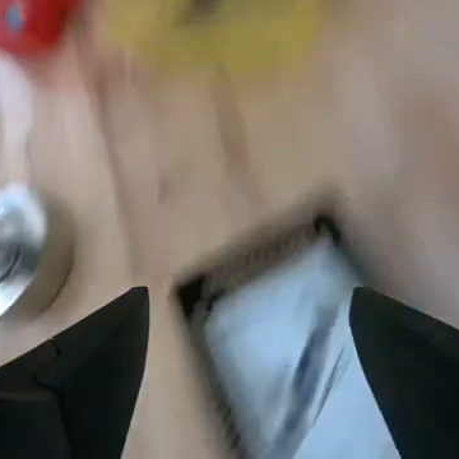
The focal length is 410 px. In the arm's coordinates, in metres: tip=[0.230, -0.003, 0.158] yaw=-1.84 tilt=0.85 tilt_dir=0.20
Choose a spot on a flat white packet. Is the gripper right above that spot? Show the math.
Flat white packet: at (287, 344)
Where the gripper would land: (358, 356)
Offset right in the picture ≈ -0.030 m
Offset up in the picture ≈ 0.005 m
Picture right, in the arm's axes = (cos(yaw), sin(yaw)) = (cos(-1.84), sin(-1.84)) = (-0.266, -0.964)
Picture up, in the arm's axes = (-sin(yaw), cos(yaw)) = (0.964, -0.266)
Move = offset right * picture right + offset up * picture up = -0.030 * (-0.266, -0.964) + 0.005 * (0.964, -0.266) = (0.013, 0.028) m
New position = tip + move = (0.230, -0.003) + (0.013, 0.028) = (0.243, 0.025) m
Length of the move = sqrt(0.013^2 + 0.028^2) = 0.031 m
Lined up (within 0.02 m)? 0.031 >= 0.02, so no
